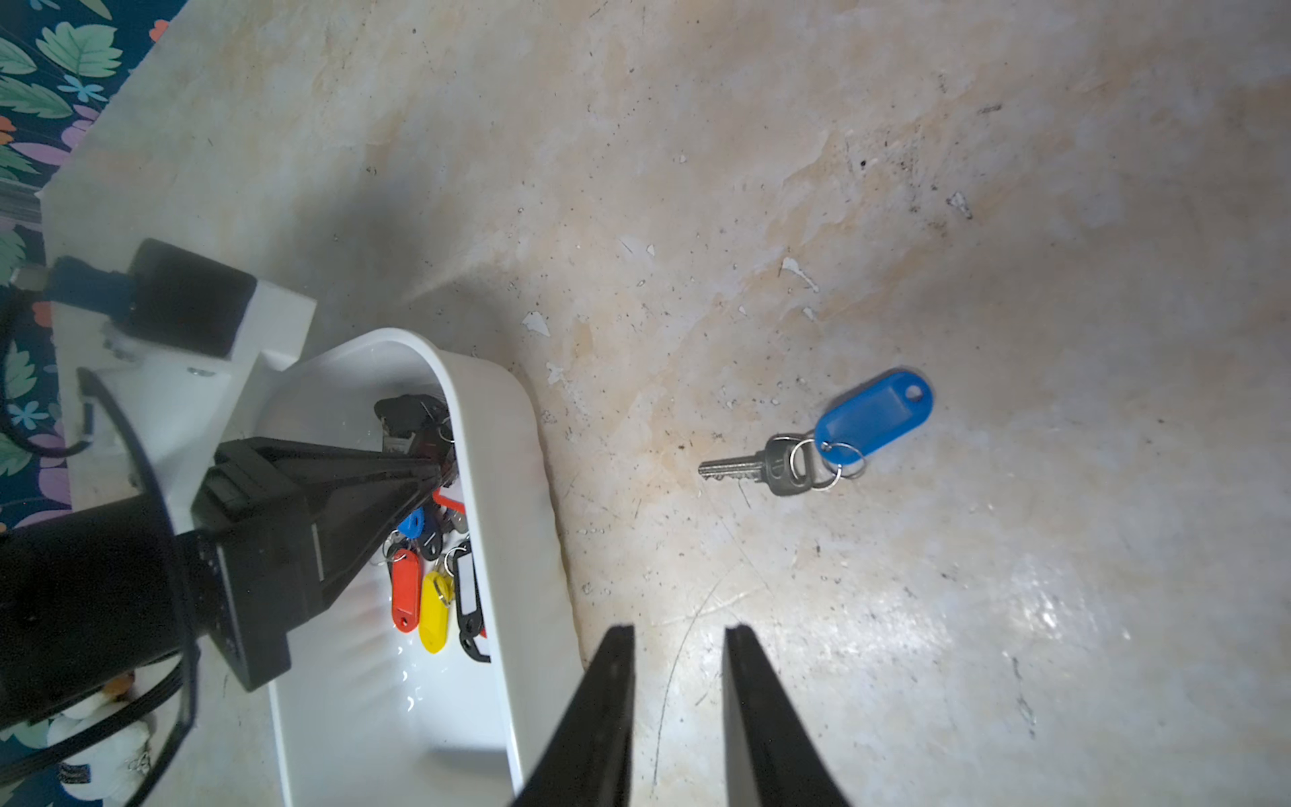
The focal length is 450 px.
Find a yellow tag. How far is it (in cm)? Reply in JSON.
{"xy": [437, 586], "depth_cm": 26.7}
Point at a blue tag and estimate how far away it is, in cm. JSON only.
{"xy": [889, 407], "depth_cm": 18.1}
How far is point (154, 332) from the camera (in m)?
0.154
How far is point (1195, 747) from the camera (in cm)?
14.9
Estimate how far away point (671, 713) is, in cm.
22.0
